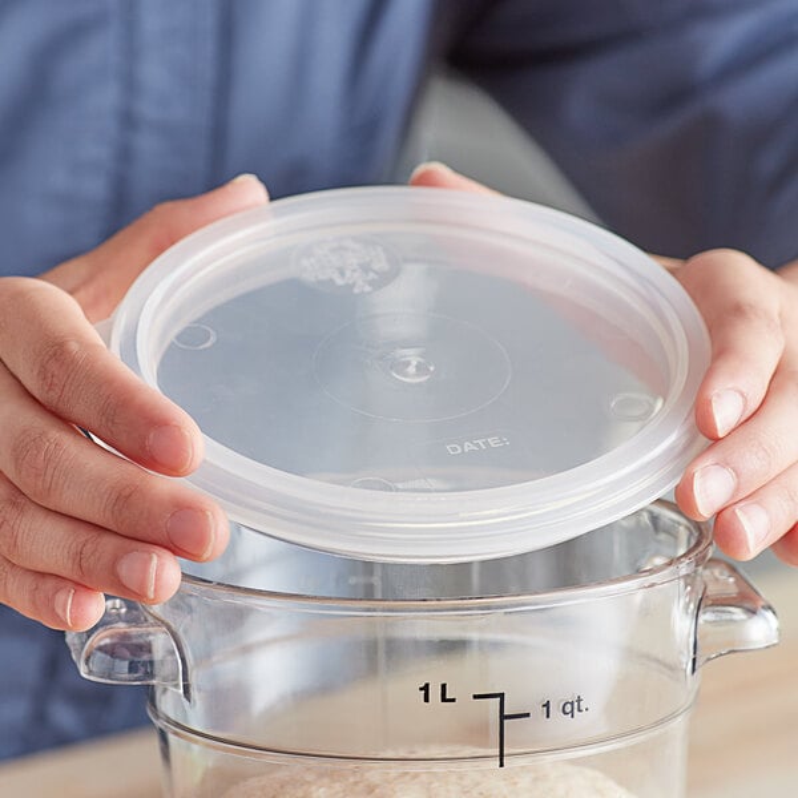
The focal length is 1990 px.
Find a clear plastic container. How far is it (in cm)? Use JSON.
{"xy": [432, 669], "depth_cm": 52.0}
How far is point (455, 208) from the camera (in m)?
0.598
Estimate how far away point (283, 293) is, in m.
0.566
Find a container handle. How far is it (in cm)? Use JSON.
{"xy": [128, 649], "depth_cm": 53.4}
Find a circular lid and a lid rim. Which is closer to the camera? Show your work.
Circular lid: pixel (419, 369), depth: about 53.7 cm
Lid rim: pixel (430, 511), depth: about 48.1 cm
Compare the depths: 48.1 < 53.7
Answer: lid rim
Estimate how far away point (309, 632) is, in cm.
53.7
